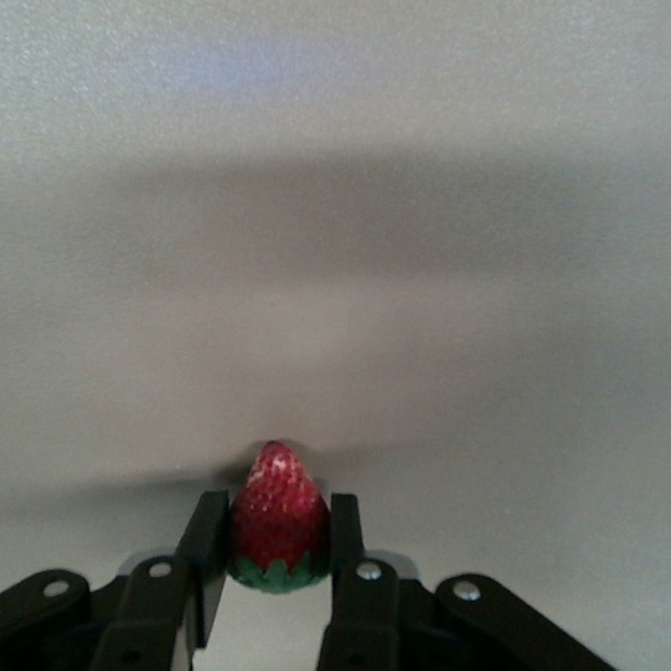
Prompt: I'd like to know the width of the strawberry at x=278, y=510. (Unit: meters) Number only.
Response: 0.025

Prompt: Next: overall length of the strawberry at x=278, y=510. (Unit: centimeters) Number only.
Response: 3.7

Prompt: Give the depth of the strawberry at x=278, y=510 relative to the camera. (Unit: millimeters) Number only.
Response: 142

